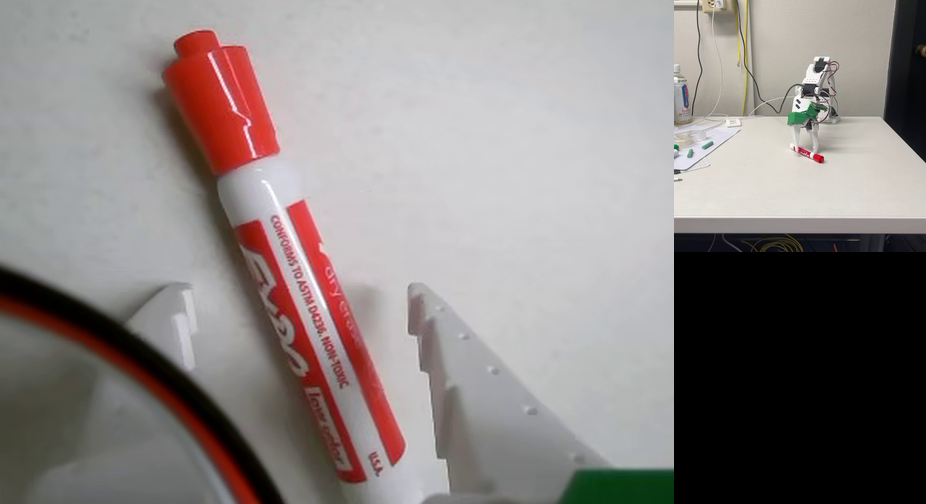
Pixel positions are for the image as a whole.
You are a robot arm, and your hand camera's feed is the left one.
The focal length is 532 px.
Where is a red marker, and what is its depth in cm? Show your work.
Position in the image: (289, 286)
Edge pixels: (262, 301), (334, 270)
Size in the image = sqrt((334 - 262)^2 + (301 - 270)^2) = 78 px
True size: about 1.9 cm
Distance from the camera = focal length * true size / size in the image = 532 * 1.9 / 78 = 13.0 cm
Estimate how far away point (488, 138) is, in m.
0.158
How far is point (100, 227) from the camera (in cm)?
13.0
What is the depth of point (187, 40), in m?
0.121
